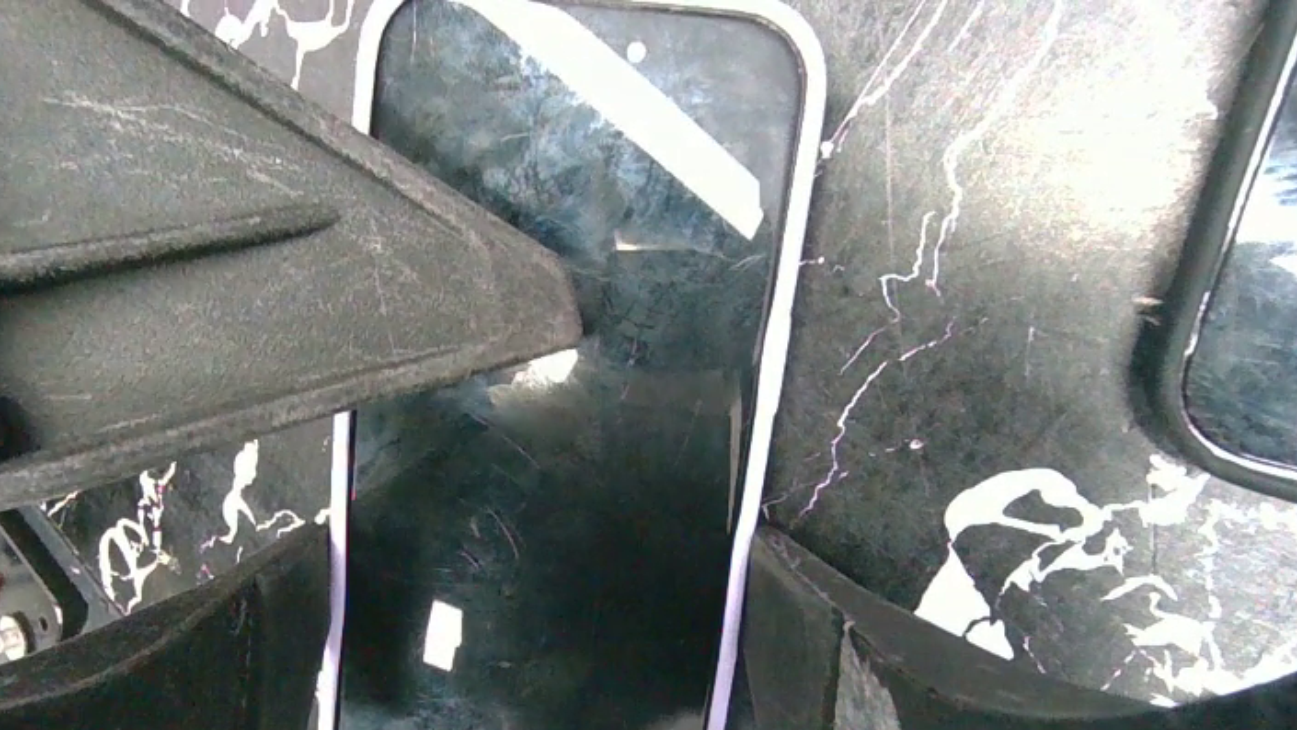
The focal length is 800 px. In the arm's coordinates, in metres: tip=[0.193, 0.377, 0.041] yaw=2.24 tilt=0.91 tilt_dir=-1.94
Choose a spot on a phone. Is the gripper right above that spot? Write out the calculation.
Phone: at (1251, 381)
Spot straight below the gripper: (537, 543)
Error right in the picture ≈ 0.104 m
Error up in the picture ≈ 0.031 m
Picture right, in the arm's axes = (cos(yaw), sin(yaw)) = (cos(2.24), sin(2.24)) = (-0.620, 0.784)
Picture up, in the arm's axes = (-sin(yaw), cos(yaw)) = (-0.784, -0.620)
Move = error right * picture right + error up * picture up = 0.104 * (-0.620, 0.784) + 0.031 * (-0.784, -0.620) = (-0.089, 0.062) m
Target = tip + move = (0.193, 0.377) + (-0.089, 0.062) = (0.104, 0.439) m
Distance to move = sqrt((-0.089)^2 + 0.062^2) = 0.108 m
Lined up (within 0.02 m)? 0.108 >= 0.02, so no
